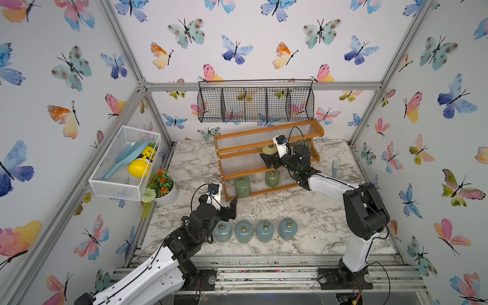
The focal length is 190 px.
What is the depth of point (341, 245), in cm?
83.9
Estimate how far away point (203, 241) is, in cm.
59.4
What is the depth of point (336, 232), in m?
0.878
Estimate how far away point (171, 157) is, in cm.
117.2
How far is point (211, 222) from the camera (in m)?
0.562
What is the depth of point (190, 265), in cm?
66.9
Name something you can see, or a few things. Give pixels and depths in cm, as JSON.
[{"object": "small green canister", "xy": [272, 180], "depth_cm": 97.8}, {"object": "green canister", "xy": [242, 183], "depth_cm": 92.3}, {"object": "potted orange flower plant", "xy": [161, 189], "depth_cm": 86.7}, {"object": "aluminium base rail", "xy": [260, 273], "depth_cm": 77.8}]
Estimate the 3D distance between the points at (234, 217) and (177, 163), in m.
0.612
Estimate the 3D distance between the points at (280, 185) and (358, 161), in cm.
56.5
